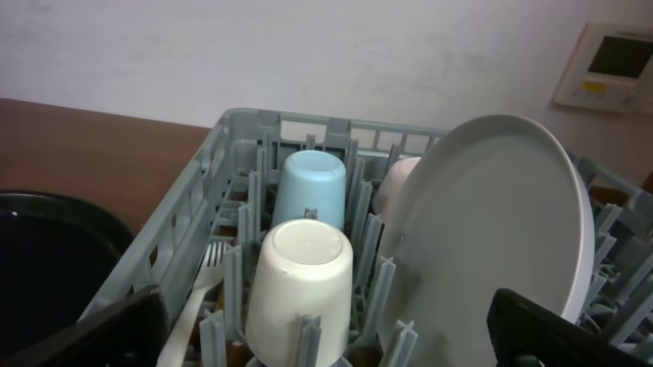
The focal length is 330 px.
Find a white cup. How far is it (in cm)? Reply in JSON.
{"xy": [301, 280], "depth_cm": 18.8}
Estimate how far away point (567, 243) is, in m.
0.152
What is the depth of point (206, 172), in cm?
32.3
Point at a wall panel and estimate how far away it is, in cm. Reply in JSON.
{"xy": [612, 65], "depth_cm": 52.6}
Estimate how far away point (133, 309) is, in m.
0.079
